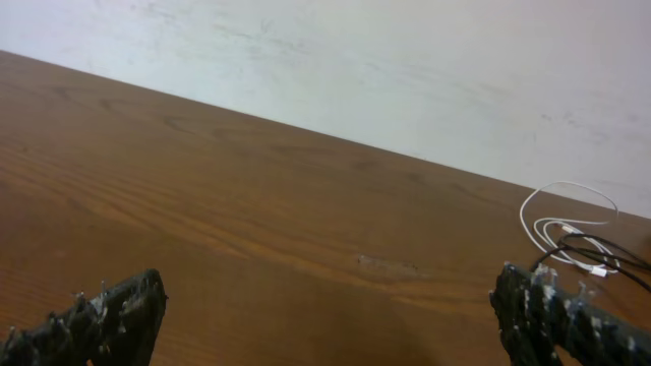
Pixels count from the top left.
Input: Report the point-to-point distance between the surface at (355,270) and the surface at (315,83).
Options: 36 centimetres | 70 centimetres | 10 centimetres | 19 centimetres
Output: 36 centimetres
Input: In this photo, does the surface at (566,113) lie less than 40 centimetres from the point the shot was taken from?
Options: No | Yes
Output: No
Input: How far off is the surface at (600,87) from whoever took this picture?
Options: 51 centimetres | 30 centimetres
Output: 51 centimetres
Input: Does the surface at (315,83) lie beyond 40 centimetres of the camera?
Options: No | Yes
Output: Yes
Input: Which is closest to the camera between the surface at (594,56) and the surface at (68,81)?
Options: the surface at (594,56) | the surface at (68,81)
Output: the surface at (594,56)
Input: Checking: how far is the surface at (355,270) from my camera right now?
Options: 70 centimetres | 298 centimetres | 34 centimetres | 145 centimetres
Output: 34 centimetres
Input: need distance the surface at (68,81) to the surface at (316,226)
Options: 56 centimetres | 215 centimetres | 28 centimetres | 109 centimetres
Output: 56 centimetres
